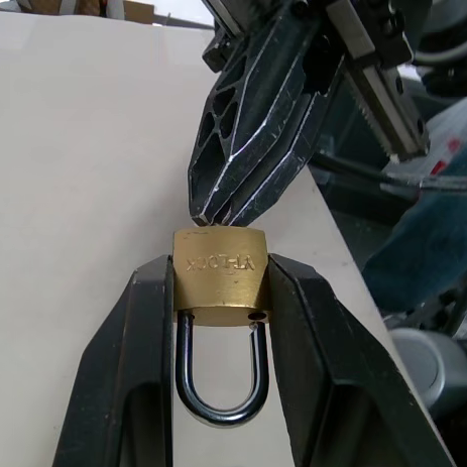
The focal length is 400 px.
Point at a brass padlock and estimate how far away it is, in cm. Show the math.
Position in the image: (219, 261)
Endpoints: (220, 226), (222, 325)
Apparent size = √((222 - 220)² + (325 - 226)²) = 99 px
Real size ≈ 2.5 cm
Distance from the camera = focal length · real size / apparent size = 400 · 2.5 / 99 = 10.1 cm
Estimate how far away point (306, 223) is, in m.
0.324
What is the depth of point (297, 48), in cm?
10.6
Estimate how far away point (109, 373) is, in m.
0.064
